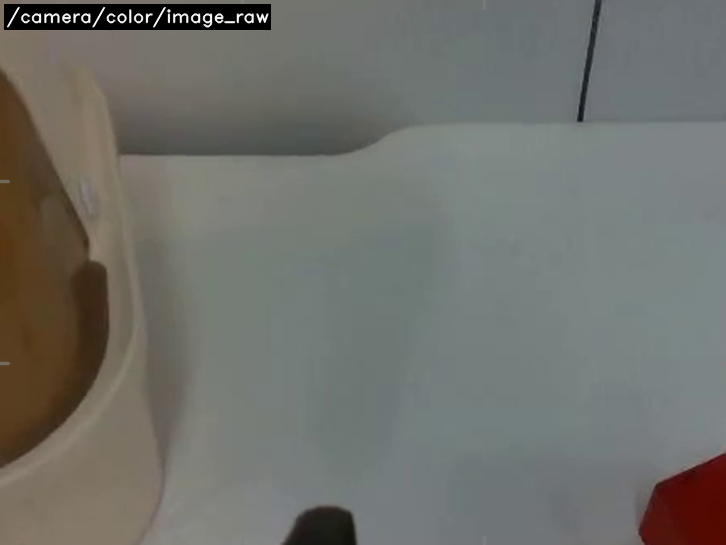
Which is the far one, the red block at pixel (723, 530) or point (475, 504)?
point (475, 504)
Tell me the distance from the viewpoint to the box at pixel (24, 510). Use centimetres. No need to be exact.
~40 cm
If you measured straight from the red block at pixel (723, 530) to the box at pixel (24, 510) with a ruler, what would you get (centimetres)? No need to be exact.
~29 cm
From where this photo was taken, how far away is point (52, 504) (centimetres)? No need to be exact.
~41 cm
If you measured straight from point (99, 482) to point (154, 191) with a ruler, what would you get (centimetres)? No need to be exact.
~28 cm
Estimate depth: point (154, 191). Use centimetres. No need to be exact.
~66 cm
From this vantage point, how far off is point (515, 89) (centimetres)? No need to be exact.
~66 cm
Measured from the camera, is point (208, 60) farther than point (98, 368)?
yep
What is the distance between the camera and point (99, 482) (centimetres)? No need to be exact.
~42 cm
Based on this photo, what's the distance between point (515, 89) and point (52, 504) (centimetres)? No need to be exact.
~40 cm
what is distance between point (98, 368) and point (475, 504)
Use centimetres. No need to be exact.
~20 cm
